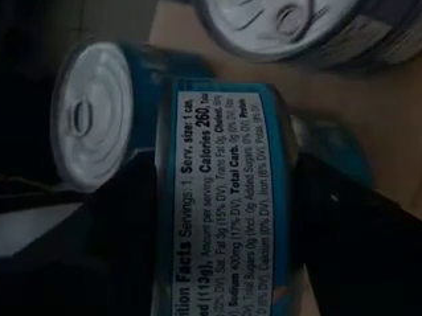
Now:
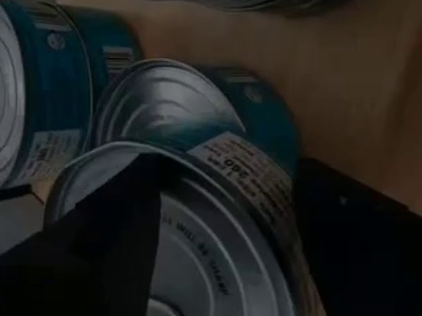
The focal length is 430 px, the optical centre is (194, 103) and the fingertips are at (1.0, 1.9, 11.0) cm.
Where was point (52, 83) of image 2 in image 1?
[150, 110]
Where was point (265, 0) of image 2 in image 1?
[328, 67]
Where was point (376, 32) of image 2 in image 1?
[414, 97]
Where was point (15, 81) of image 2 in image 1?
[122, 106]
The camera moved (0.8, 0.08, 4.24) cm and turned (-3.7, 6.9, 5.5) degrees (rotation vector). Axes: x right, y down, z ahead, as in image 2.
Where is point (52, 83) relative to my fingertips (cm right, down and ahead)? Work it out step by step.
Same point in image 1: (150, 110)
Lens distortion: small
With the camera's turn undone = (150, 110) rotated by (3.7, -6.9, -5.5) degrees = (96, 89)
Shift in x = 96 - 52 = 44 px
Pixels from centre = 96 - 194 = -98 px
Depth = (focal length × move right - pixels from centre × move ahead) / shift = (430 × 0.8 - (-98) × 4.24) / 44 = (344 - (-415.52)) / 44 = 759.52 / 44 = 17.3 cm
Right of the camera = (x - centre x) × depth / focal length = (52 - 194) × 17.3 / 430 = -5.7 cm
Down from the camera = (y - centre y) × depth / focal length = (83 - 103) × 17.3 / 430 = -0.8 cm
Offset = (right, down, depth) - fingertips = (-5.7, -0.8, 17.3) - (1.0, 1.9, 11.0) = (-6.7, -2.7, 6.3) cm
Between the fingers? no
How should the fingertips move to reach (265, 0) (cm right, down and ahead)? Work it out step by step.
Same point in image 1: (328, 67)
Lens distortion: small
With the camera's turn undone = (328, 67) rotated by (3.7, -6.9, -5.5) degrees = (269, 30)
Shift in y = 30 - 0 = 30 px
Pixels from centre = 30 - 103 = -73 px
Depth = (focal length × move down - pixels from centre × move ahead) / shift = (430 × 0.08 - (-73) × 4.24) / 30 = (34.4 - (-309.52)) / 30 = 343.92 / 30 = 11.5 cm
Right of the camera = (x - centre x) × depth / focal length = (265 - 194) × 11.5 / 430 = 1.9 cm
Down from the camera = (y - centre y) × depth / focal length = (0 - 103) × 11.5 / 430 = -2.8 cm
Offset = (right, down, depth) - fingertips = (1.9, -2.8, 11.5) - (1.0, 1.9, 11.0) = (0.9, -4.7, 0.5) cm
Between the fingers? no
